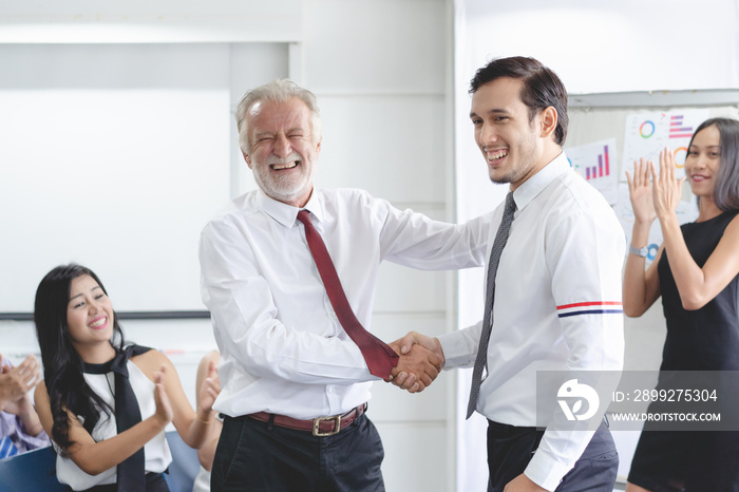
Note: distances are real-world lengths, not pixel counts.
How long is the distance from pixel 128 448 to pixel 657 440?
1.79m

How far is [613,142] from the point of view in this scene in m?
3.39

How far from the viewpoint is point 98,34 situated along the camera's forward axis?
3574 mm

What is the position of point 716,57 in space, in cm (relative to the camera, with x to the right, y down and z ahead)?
(166, -90, 350)

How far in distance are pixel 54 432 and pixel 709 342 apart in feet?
7.21

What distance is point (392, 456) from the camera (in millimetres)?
3695

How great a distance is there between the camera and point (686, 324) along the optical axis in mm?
2518

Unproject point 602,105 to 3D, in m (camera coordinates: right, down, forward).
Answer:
(1.09, -0.66, 3.43)

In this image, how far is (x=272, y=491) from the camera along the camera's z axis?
2.01 m

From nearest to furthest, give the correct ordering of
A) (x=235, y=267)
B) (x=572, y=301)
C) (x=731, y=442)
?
(x=572, y=301), (x=235, y=267), (x=731, y=442)

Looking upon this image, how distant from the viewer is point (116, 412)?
2.48 metres

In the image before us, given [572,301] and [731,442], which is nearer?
[572,301]

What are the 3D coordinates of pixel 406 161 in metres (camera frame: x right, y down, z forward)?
(0.19, -0.43, 3.72)

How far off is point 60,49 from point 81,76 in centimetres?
16

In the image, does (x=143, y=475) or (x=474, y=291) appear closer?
(x=143, y=475)

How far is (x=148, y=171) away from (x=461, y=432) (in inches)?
80.4

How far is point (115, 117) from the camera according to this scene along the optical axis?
147 inches

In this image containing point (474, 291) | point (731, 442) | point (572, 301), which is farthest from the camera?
point (474, 291)

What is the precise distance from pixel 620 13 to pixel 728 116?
0.71 metres

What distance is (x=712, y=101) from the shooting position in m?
3.36

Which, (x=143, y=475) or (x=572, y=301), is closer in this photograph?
(x=572, y=301)

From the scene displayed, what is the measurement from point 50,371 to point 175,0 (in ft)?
6.44

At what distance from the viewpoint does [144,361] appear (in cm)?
265
